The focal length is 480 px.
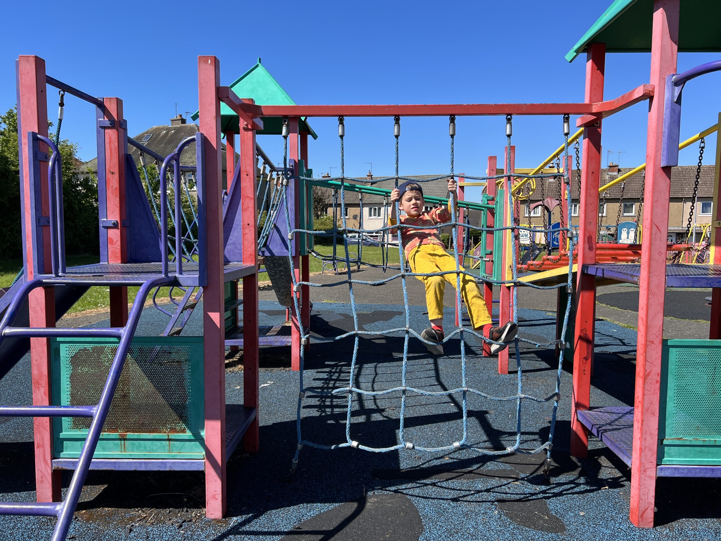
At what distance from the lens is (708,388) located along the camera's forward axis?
229cm

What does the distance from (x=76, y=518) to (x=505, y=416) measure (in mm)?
2964

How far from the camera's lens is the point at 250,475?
280 centimetres

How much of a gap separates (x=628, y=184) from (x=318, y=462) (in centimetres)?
3687

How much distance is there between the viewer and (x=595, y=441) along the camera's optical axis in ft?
11.0

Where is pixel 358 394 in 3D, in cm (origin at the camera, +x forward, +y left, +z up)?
(443, 2, -115)

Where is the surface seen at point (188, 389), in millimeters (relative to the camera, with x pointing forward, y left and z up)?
(2389, 861, -594)

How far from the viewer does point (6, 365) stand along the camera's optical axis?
259 cm

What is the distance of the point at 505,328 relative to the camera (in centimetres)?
302

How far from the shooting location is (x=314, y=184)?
16.8 feet

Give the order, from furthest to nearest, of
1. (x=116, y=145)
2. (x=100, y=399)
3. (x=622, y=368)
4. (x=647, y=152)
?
(x=622, y=368), (x=116, y=145), (x=647, y=152), (x=100, y=399)

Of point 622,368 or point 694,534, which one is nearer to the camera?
point 694,534

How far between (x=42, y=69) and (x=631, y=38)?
323 centimetres

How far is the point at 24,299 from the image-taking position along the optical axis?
2463 mm

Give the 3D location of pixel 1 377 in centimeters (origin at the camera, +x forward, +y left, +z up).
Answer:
(254, 191, -57)

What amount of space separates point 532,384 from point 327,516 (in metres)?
2.99

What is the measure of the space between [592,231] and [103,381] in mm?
2889

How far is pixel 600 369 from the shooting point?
513 centimetres

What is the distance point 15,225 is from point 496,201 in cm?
1762

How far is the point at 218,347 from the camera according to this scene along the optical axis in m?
2.35

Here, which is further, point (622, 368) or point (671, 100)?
point (622, 368)

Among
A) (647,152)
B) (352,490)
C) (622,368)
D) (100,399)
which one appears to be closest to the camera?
(100,399)

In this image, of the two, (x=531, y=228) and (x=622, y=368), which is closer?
(x=531, y=228)
